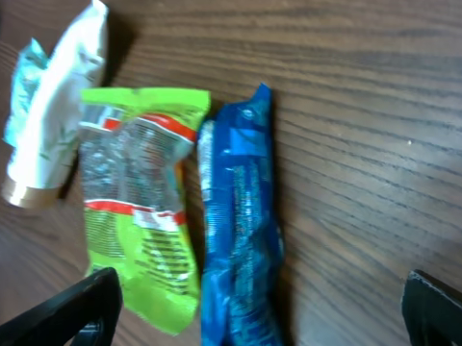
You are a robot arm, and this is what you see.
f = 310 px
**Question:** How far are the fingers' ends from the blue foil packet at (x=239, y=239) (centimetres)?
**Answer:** 7.4

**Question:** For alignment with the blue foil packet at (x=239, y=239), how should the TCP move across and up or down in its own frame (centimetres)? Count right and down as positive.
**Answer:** [-1.1, 3.2]

